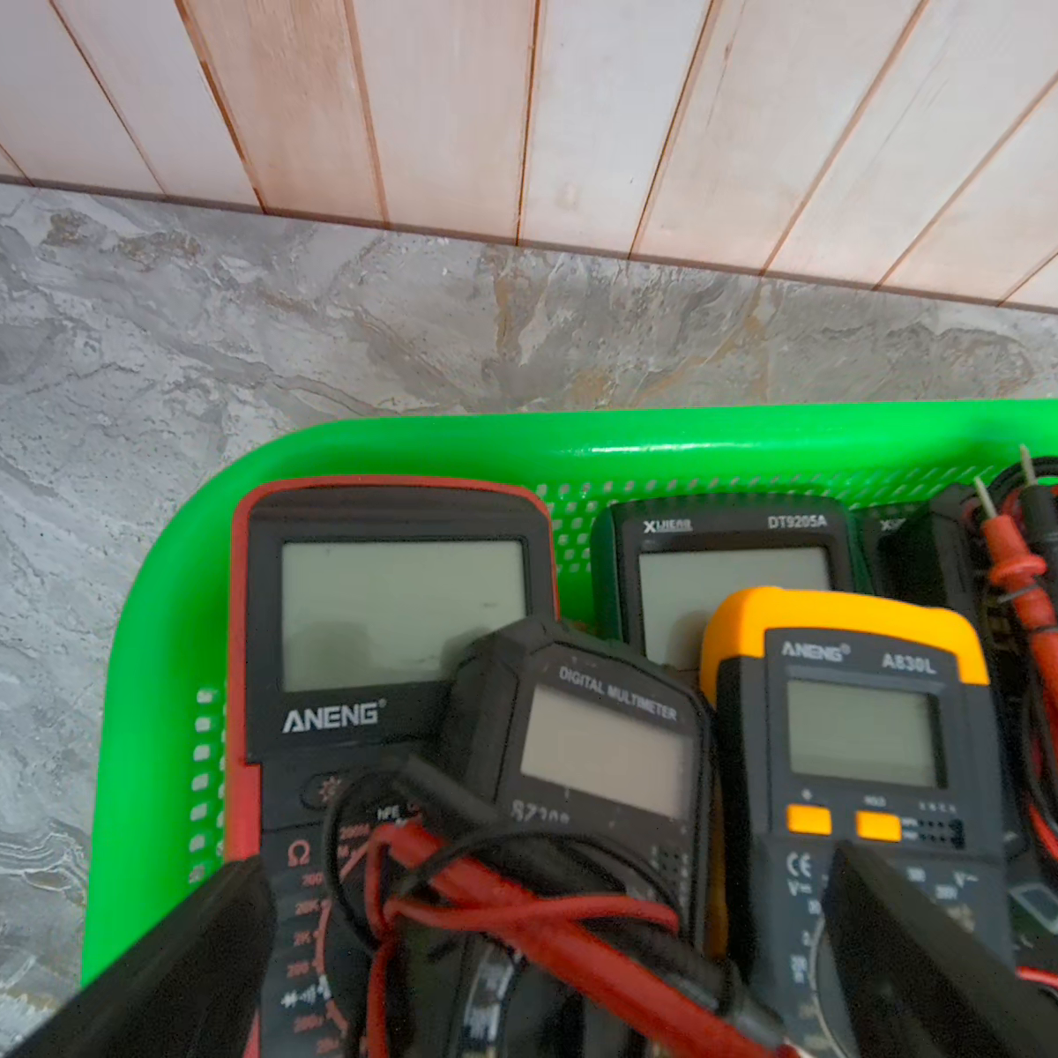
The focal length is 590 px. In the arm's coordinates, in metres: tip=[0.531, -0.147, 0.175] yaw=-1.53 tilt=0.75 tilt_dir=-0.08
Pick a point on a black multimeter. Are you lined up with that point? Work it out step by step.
Black multimeter: pixel (601, 752)
Spot straight below the gripper: (540, 856)
Gap right in the image: about 0.017 m
Gap up in the image: about 0.016 m
Image right, in the arm's axes = (cos(yaw), sin(yaw)) = (cos(-1.53), sin(-1.53)) = (0.041, -0.999)
Image up, in the arm's axes = (-sin(yaw), cos(yaw)) = (0.999, 0.041)
Move = gap right * image right + gap up * image up = 0.017 * (0.041, -0.999) + 0.016 * (0.999, 0.041) = (0.017, -0.016) m
Goal = tip + move = (0.531, -0.147) + (0.017, -0.016) = (0.548, -0.163) m
Length of the move = sqrt(0.017^2 + (-0.016)^2) = 0.023 m
Lined up (within 0.02 m)? 0.023 >= 0.02, so no
